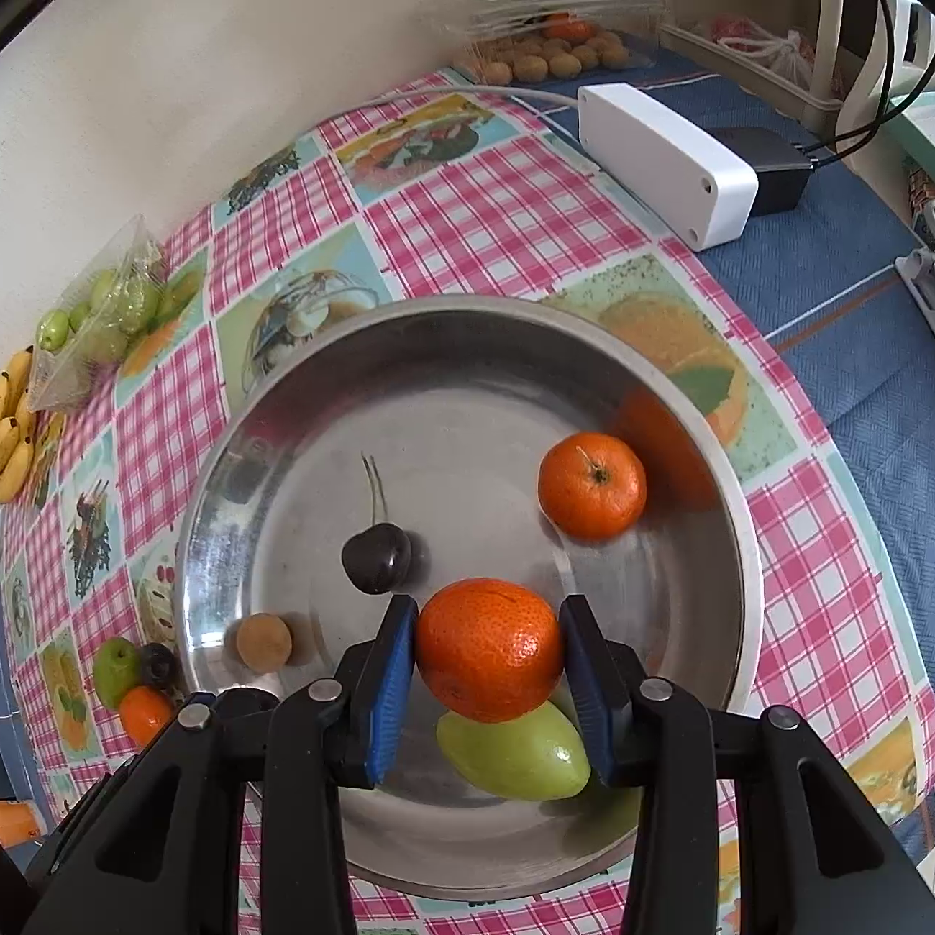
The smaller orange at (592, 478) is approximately 4 cm in width.
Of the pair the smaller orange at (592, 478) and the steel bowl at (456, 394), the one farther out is the steel bowl.
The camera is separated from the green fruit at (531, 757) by 12 cm.
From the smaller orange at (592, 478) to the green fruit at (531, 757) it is 9 cm.
